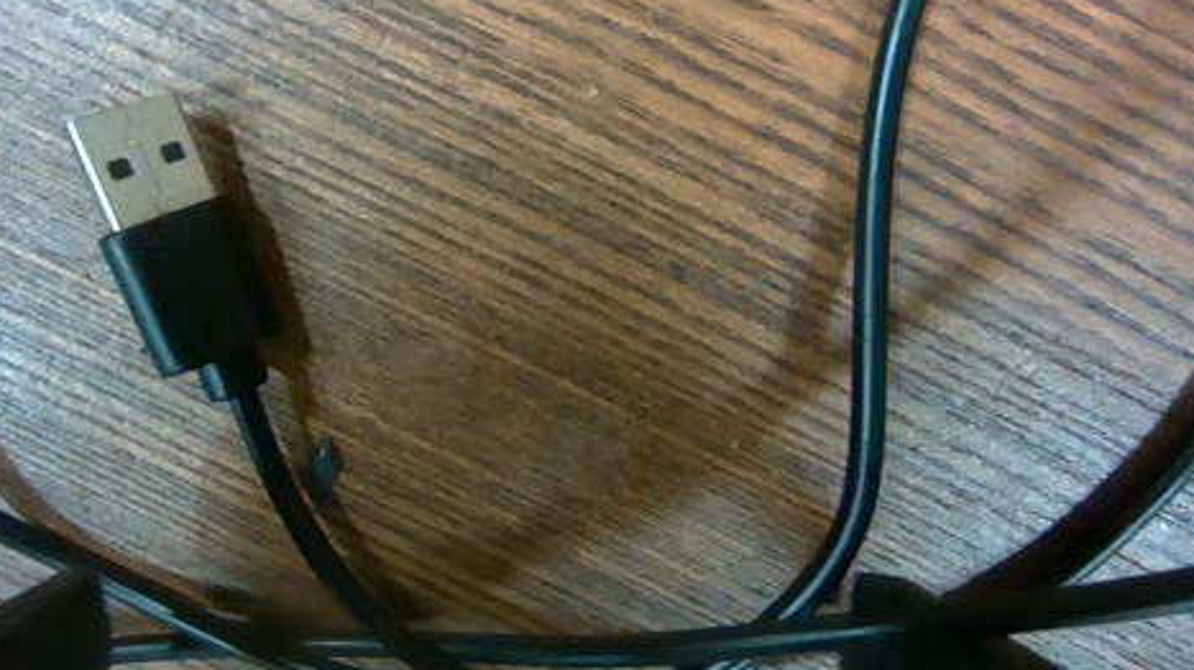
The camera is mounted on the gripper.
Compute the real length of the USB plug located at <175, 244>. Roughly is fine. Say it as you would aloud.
three centimetres
